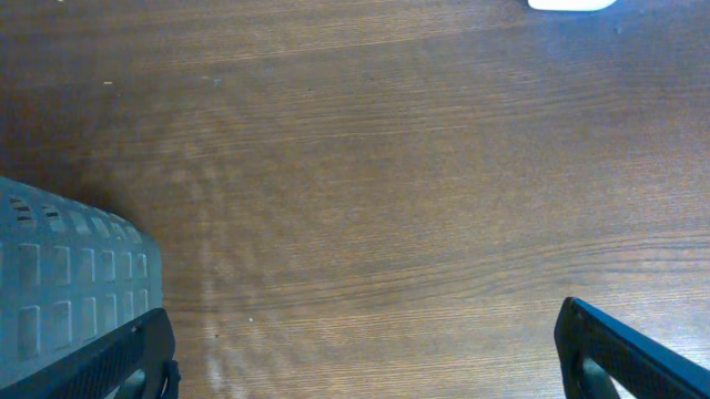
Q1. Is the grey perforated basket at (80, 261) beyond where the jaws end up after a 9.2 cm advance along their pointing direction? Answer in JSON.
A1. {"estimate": true}

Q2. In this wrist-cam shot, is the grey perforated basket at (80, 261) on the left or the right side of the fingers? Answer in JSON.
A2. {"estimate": "left"}

